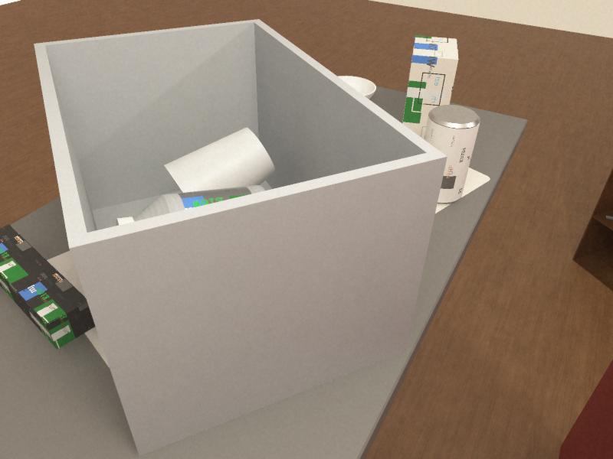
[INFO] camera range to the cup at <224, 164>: 55.5 centimeters.
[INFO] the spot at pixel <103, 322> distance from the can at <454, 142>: 48.8 centimeters.
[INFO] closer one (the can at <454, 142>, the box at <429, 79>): The can.
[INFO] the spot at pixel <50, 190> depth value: 225.8 centimeters.
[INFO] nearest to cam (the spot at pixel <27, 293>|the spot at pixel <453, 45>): The spot at pixel <27, 293>.
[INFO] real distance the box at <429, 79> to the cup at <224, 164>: 37.4 centimeters.
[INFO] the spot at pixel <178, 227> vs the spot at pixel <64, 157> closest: The spot at pixel <178, 227>.
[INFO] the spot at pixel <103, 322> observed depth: 32.5 centimeters.
